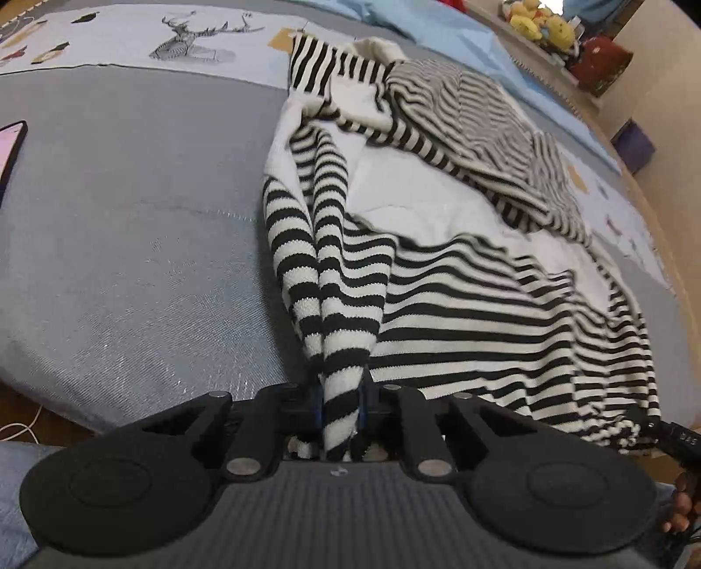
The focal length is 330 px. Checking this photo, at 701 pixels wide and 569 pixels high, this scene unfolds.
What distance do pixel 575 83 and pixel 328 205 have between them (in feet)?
5.797

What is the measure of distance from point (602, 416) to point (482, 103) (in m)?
0.435

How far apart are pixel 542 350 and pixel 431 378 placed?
0.122 meters

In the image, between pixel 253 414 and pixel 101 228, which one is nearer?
pixel 253 414

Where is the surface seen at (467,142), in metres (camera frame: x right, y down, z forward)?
(0.142, -0.174, 0.325)

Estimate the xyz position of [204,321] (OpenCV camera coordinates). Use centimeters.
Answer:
(-8.3, 1.6, 18.5)

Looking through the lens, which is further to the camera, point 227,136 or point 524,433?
point 227,136

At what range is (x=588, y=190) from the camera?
0.566 meters

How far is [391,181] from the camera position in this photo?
10.67 inches

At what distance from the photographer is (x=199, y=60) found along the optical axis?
1.005ft

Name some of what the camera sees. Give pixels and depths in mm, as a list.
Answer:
- deer drawing (189,42): 325 mm
- black-and-white striped knit garment (460,306): 232 mm
- grey woven bedspread (131,228): 193 mm

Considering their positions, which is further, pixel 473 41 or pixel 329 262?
pixel 473 41

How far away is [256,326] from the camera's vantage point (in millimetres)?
196

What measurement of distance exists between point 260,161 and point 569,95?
1.748 m

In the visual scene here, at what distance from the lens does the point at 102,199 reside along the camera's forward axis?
193mm

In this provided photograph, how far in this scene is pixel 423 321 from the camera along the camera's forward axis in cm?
21.7

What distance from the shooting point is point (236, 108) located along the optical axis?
281 mm

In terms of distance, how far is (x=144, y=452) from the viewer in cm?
5.7
